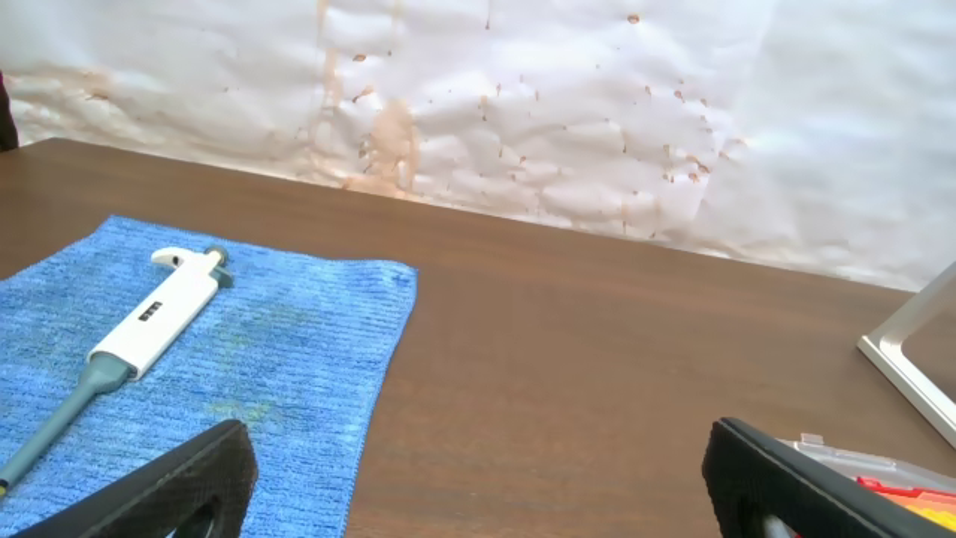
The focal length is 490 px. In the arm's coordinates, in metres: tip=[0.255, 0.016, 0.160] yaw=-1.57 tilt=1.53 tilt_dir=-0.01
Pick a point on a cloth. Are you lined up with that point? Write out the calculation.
Cloth: pixel (274, 363)
Where the gripper would land if lowered vertically: below the image
Error right in the image ≈ -0.118 m
Error up in the image ≈ 0.181 m
Image right, in the arm's axes = (cos(yaw), sin(yaw)) = (cos(-1.57), sin(-1.57)) = (0.001, -1.000)
Image up, in the arm's axes = (-sin(yaw), cos(yaw)) = (1.000, 0.001)
Move = error right · image right + error up · image up = -0.118 · (0.001, -1.000) + 0.181 · (1.000, 0.001) = (0.181, 0.118) m
New position = tip + move = (0.255, 0.016) + (0.181, 0.118) = (0.436, 0.134) m
Distance to move = √(0.181² + 0.118²) = 0.216 m
Lined up (within 0.02 m)? 0.216 ≥ 0.02, so no
